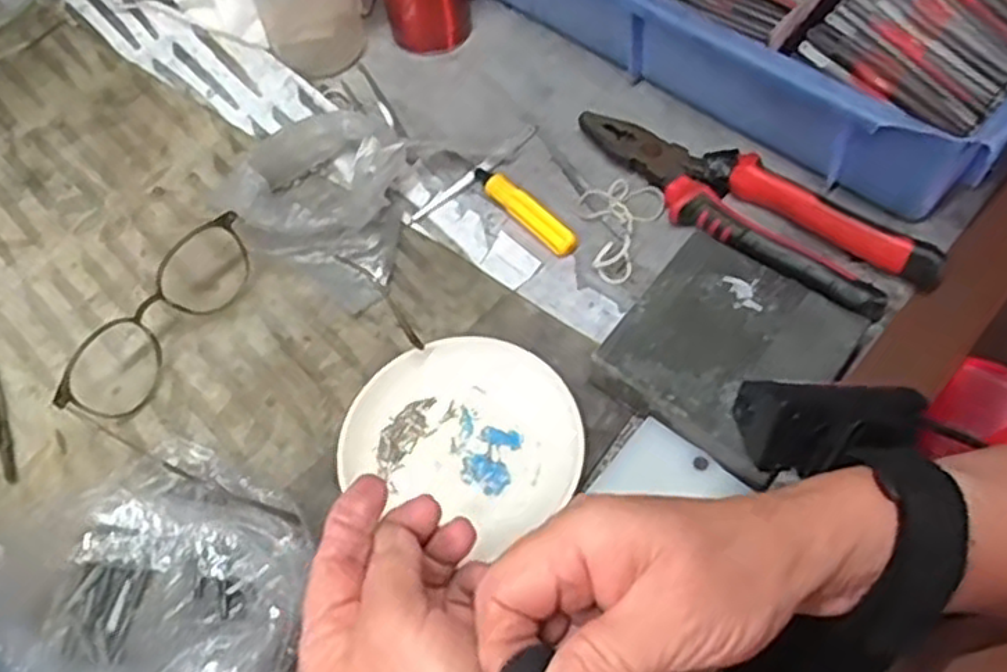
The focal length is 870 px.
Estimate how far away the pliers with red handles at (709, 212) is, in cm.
51.0
